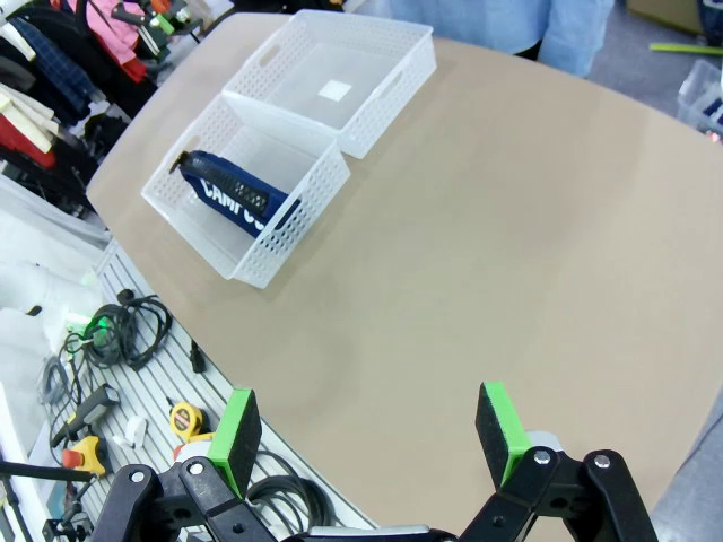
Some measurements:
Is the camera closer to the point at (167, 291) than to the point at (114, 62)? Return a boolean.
true
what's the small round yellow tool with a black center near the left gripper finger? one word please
tape measure
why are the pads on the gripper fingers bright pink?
they're not pink, they're green and black
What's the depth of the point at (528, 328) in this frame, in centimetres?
39.0 cm
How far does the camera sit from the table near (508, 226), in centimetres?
43.3 cm
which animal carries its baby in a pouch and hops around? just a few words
a kangaroo
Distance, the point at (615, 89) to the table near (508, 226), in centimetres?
154.4 cm
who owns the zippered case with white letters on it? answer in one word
unknown
